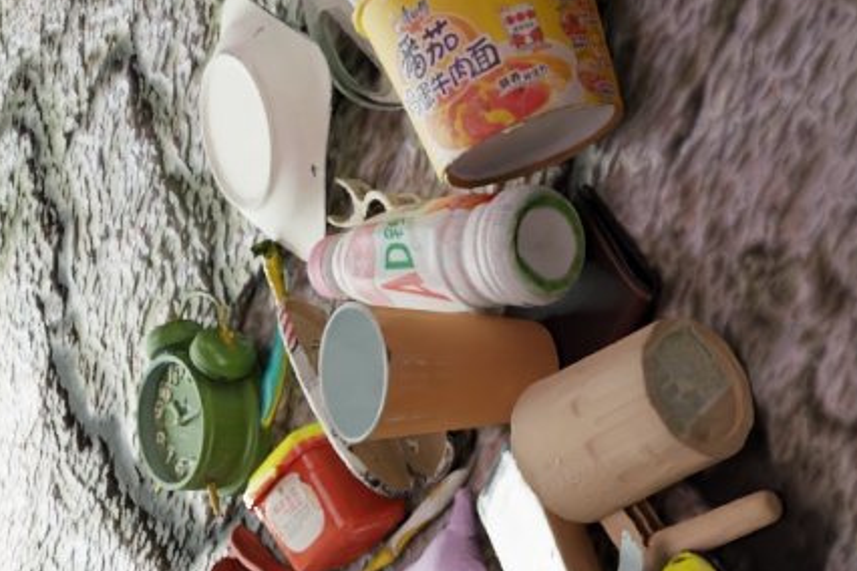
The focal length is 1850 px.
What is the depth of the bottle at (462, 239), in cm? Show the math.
Edge pixels: (307, 258), (584, 242)
Physical span parallel to the image plane ≈ 16.3 cm
Span in pixels = √((584 − 307)² + (258 − 242)²) = 277 px
Depth = focal length × physical span / span in pixels = 1850 × 16.3 / 277 = 108.9 cm
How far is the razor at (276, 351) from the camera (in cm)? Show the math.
Edge pixels: (268, 240), (277, 424)
Physical span parallel to the image plane ≈ 13.1 cm
Span in pixels = √((277 − 268)² + (424 − 240)²) = 184 px
Depth = focal length × physical span / span in pixels = 1850 × 13.1 / 184 = 131.7 cm
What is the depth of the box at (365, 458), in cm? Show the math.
Edge pixels: (275, 302), (443, 476)
Physical span parallel to the image plane ≈ 15.4 cm
Span in pixels = √((443 − 275)² + (476 − 302)²) = 242 px
Depth = focal length × physical span / span in pixels = 1850 × 15.4 / 242 = 117.7 cm
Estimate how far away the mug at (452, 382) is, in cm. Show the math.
Edge pixels: (317, 368), (558, 368)
Physical span parallel to the image plane ≈ 13.7 cm
Span in pixels = 558 − 317 = 241 px
Depth = focal length × physical span / span in pixels = 1850 × 13.7 / 241 = 105.2 cm
